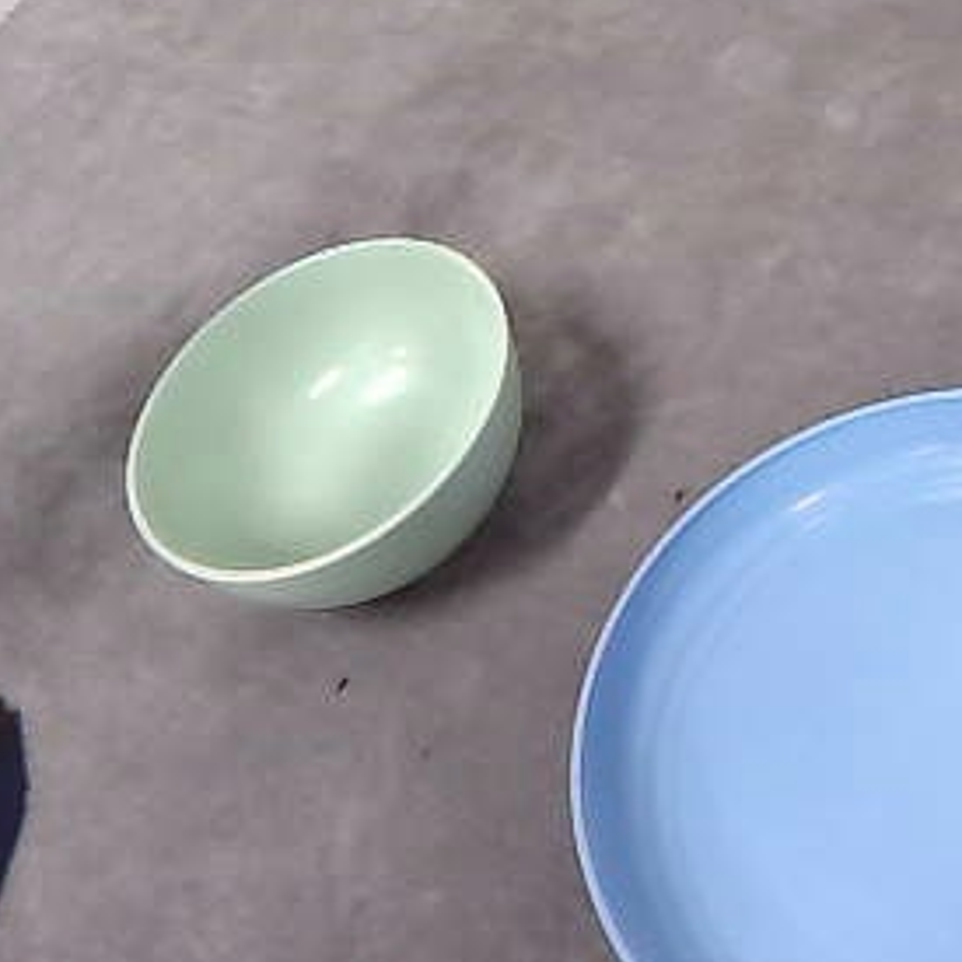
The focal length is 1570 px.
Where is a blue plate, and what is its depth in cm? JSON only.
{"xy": [890, 858], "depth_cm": 39.4}
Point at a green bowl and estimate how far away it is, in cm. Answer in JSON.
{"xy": [320, 442], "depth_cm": 56.5}
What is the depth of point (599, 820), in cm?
41.1
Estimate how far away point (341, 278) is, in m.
0.56
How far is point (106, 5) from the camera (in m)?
0.83
